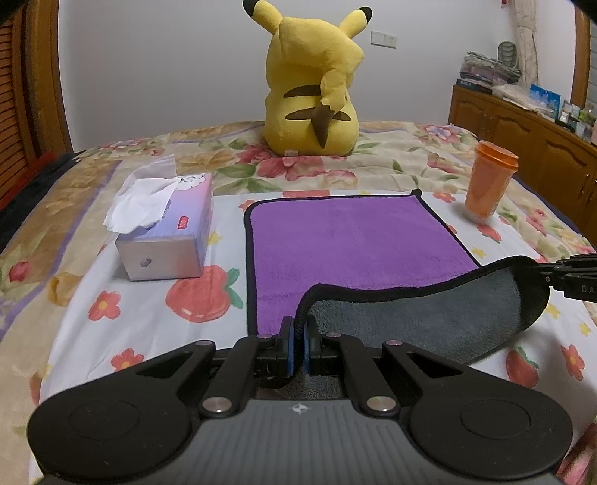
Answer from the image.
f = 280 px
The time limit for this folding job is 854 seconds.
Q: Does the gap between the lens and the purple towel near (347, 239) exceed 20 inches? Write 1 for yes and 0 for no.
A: 0
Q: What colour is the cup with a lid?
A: The cup is orange.
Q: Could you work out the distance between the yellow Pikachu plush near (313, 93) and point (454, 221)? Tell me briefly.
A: 16.0 inches
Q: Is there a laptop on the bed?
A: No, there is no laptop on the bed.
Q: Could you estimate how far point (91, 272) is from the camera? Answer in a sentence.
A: That's 10.6 inches.
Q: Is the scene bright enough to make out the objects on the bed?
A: Yes, the scene is evenly lit and the objects on the bed are easy to make out.
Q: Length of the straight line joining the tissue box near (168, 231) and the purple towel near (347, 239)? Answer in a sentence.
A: They're about 8.4 inches apart.
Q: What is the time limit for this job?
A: 854 seconds
